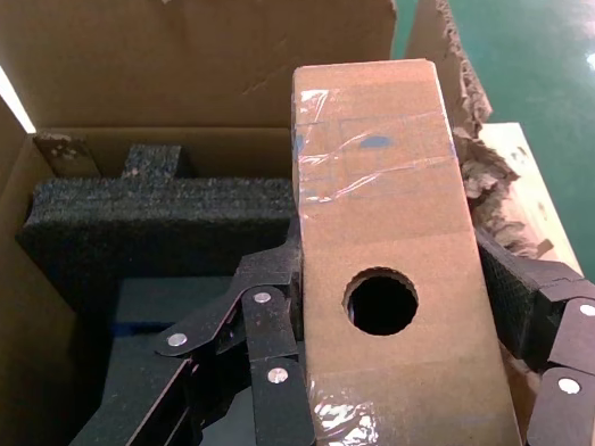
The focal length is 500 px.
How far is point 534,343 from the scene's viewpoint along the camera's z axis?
0.377 ft

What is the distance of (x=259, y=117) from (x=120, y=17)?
0.386 ft

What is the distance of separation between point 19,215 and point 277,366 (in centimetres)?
35.4

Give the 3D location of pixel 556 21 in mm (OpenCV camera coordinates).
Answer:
(942, -737, 1707)

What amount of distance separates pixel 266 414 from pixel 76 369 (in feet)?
1.408

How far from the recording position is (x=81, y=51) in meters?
0.352

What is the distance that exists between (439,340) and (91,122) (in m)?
0.362

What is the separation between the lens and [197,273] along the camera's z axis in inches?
16.27

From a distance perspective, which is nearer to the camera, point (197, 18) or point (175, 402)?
point (175, 402)

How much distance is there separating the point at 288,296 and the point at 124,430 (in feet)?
0.151

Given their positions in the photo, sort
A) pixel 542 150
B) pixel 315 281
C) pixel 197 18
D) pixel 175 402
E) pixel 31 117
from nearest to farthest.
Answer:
1. pixel 175 402
2. pixel 315 281
3. pixel 197 18
4. pixel 31 117
5. pixel 542 150

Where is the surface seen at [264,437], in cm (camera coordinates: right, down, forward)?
(-0.5, 3.3, 7.8)

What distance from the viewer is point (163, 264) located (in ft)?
1.330

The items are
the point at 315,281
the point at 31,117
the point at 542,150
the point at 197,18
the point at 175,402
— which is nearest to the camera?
the point at 175,402

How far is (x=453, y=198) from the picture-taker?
139mm

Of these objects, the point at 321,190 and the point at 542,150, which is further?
the point at 542,150

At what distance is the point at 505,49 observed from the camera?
1.620 meters

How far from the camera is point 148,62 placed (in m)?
0.359

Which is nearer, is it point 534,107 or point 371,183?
point 371,183

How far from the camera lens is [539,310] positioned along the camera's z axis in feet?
0.359

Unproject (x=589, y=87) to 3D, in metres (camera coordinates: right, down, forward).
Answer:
(0.965, -0.451, 1.538)

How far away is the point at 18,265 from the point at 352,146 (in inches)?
12.63

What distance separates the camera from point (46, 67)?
1.196ft
